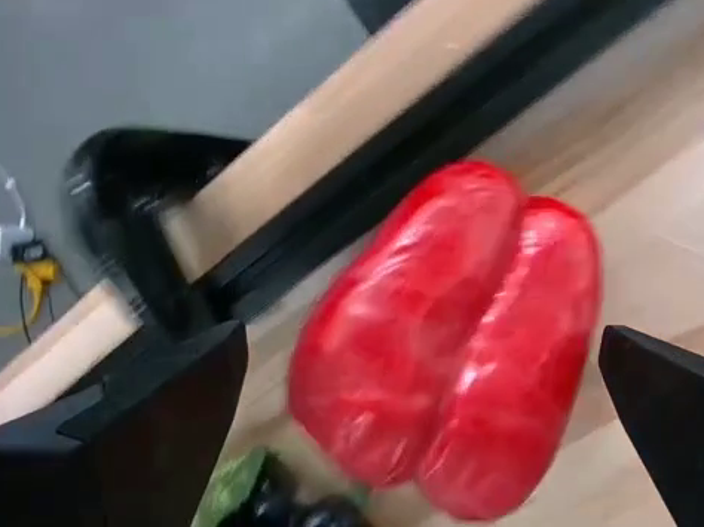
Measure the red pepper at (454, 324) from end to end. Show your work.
Real span ≈ 7.7 cm
Opposite edges: (394, 482), (510, 179)
Apparent span = √((510 − 394)² + (482 − 179)²) = 324 px
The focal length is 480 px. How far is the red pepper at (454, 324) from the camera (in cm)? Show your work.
Depth = focal length × real span ÷ apparent span = 480 × 7.7 ÷ 324 = 11.4 cm
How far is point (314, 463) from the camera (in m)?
0.17
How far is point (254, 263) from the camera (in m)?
0.15
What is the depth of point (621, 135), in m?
0.13
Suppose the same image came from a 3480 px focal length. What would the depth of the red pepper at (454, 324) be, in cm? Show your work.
Depth = focal length × real span ÷ apparent span = 3480 × 7.7 ÷ 324 = 82.7 cm
